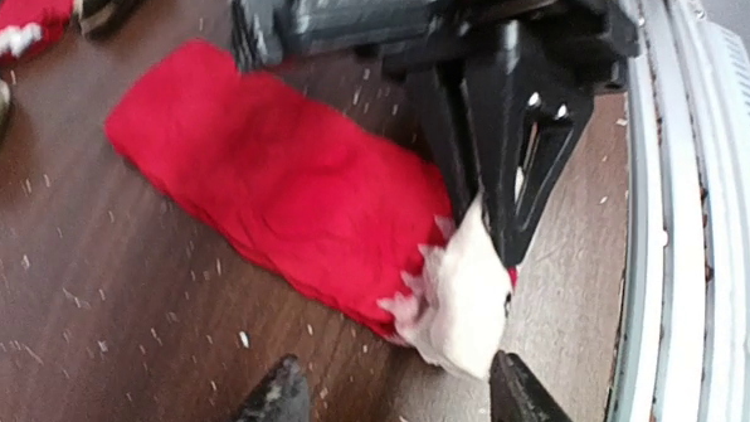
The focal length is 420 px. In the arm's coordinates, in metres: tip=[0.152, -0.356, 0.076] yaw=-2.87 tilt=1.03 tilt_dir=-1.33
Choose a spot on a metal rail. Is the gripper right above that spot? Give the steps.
Metal rail: at (685, 222)
Going straight down, the gripper lands at: (391, 387)
Gap right in the image: about 0.160 m
Gap up in the image: about 0.070 m
Image right, in the arm's axes = (cos(yaw), sin(yaw)) = (cos(-2.87), sin(-2.87)) = (-0.963, -0.268)
Image up, in the arm's axes = (-sin(yaw), cos(yaw)) = (0.268, -0.963)
Move = gap right * image right + gap up * image up = 0.160 * (-0.963, -0.268) + 0.070 * (0.268, -0.963) = (-0.135, -0.110) m
Target = tip + move = (0.152, -0.356) + (-0.135, -0.110) = (0.017, -0.466) m
Distance to move = sqrt((-0.135)^2 + (-0.110)^2) = 0.174 m
Lined up (within 0.02 m)? 0.174 >= 0.02, so no
